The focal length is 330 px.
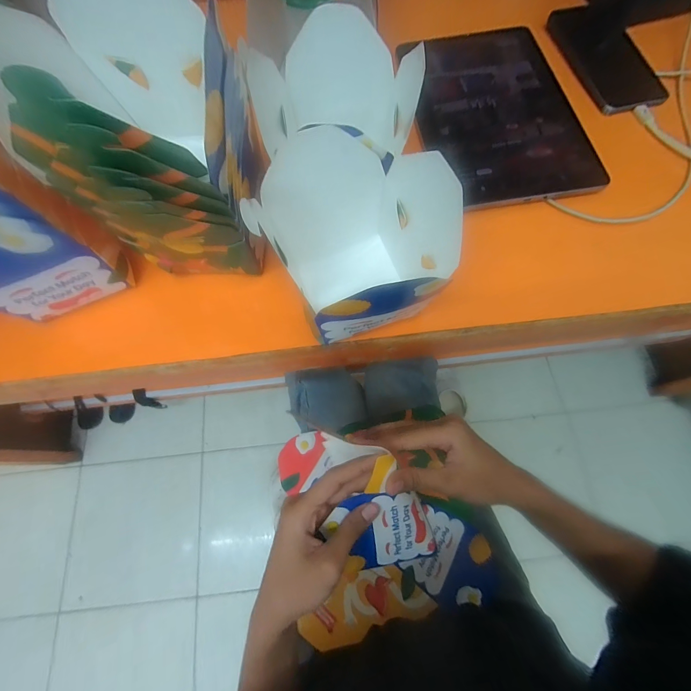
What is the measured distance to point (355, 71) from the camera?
0.937 ft

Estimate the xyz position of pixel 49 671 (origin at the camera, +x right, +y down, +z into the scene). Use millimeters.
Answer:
(-786, 865, 882)

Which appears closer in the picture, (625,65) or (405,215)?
(405,215)

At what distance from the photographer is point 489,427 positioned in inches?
40.10

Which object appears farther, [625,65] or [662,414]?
[662,414]

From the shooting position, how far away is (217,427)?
3.516 feet

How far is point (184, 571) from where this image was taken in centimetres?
96.0

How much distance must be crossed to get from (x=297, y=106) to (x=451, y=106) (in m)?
0.174

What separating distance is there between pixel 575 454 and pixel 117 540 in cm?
139.3

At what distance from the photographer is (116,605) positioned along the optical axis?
0.937 meters

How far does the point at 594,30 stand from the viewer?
0.421m

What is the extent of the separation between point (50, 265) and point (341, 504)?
11.68 inches

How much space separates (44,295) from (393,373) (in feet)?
1.458

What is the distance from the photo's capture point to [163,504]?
103.0cm

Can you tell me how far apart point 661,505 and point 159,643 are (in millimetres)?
1493

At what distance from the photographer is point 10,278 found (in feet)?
0.814

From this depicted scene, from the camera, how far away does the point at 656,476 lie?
101.7cm

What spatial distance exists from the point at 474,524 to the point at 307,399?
11.95 inches

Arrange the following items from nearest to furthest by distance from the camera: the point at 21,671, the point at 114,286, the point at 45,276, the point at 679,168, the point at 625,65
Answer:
the point at 45,276, the point at 114,286, the point at 679,168, the point at 625,65, the point at 21,671

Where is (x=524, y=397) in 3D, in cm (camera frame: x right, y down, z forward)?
(55.4, 16.0, 102.8)

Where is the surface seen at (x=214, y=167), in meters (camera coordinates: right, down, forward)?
(-0.074, -0.100, 0.188)

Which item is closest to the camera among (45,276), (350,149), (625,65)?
(350,149)

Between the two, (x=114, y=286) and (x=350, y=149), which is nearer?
(x=350, y=149)
